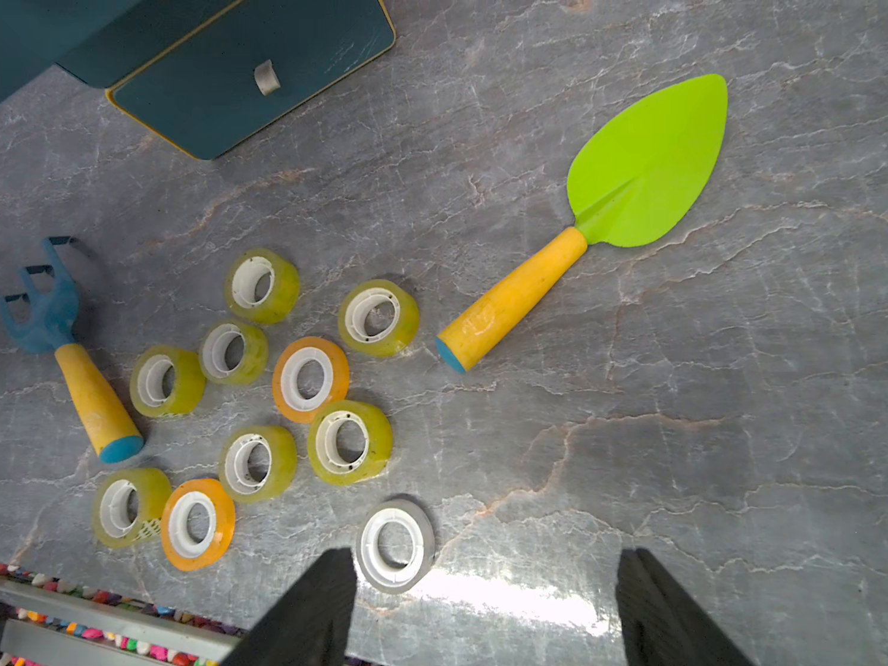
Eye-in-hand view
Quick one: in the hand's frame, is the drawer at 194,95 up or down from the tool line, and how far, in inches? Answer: 4.3 in up
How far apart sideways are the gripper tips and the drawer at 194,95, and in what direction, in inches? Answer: 7.8 in to the left
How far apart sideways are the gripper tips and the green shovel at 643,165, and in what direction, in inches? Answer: 3.7 in to the right
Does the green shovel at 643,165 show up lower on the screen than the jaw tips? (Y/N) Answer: N
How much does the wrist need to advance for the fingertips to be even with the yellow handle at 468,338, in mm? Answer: 129 mm
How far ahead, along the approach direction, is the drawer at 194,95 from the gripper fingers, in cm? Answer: 25.3 cm
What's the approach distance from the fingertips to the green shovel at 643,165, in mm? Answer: 194 mm
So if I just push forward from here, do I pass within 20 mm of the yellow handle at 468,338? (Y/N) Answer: Y
